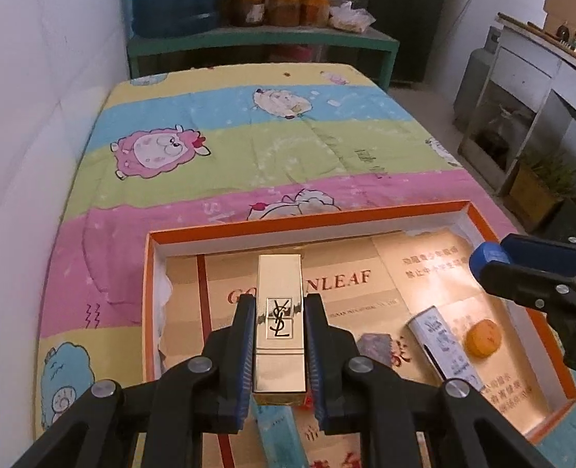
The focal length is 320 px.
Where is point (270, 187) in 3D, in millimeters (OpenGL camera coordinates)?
(-17, 47, -315)

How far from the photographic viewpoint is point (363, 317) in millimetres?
223

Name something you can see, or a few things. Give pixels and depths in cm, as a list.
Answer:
- clamped gold lipstick (279, 326): 10.7 cm

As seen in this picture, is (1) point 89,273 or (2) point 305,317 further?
(1) point 89,273

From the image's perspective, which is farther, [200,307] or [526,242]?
[200,307]

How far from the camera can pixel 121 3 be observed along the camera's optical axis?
54.6cm

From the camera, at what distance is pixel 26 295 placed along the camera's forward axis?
0.19m

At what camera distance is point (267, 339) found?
10.4 cm

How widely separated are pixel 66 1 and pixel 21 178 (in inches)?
10.58

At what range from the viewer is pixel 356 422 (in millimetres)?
64

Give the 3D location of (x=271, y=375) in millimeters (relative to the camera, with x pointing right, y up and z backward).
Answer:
(-5, -46, -96)

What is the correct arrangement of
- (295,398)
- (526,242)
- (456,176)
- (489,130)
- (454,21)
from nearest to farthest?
(295,398) < (526,242) < (456,176) < (489,130) < (454,21)

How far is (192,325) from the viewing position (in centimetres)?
20.6

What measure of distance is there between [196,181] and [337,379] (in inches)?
10.92

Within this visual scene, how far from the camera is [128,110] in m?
0.41

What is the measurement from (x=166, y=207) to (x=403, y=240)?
0.22 meters

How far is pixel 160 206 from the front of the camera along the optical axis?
28.5 cm

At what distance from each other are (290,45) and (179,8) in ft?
2.72
